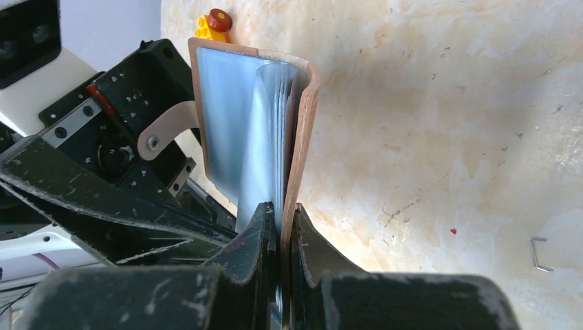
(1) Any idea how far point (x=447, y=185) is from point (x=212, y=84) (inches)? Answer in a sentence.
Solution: The distance of point (x=447, y=185) from point (x=212, y=84) is about 5.8 in.
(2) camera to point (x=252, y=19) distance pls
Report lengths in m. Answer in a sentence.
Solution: In this image, the depth of point (x=252, y=19) is roughly 0.328 m.
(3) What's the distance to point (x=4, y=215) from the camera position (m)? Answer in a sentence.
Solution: In camera coordinates, point (x=4, y=215) has a depth of 0.223 m.
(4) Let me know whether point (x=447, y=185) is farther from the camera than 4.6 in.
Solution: yes
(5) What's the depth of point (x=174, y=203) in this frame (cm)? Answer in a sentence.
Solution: Point (x=174, y=203) is at a depth of 21.0 cm.
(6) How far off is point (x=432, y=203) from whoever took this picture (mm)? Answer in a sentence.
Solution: The distance between the lens and point (x=432, y=203) is 176 mm.
